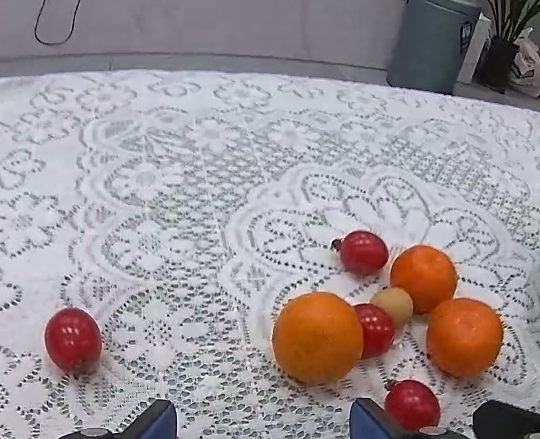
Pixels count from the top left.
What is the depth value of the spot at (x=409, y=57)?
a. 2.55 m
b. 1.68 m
b
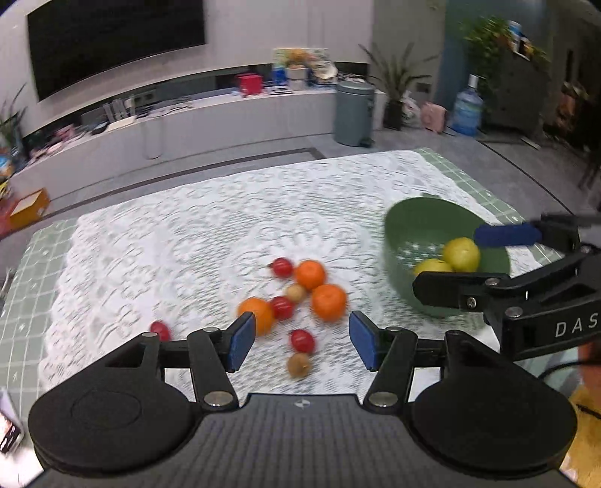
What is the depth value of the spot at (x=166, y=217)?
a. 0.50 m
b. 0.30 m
a
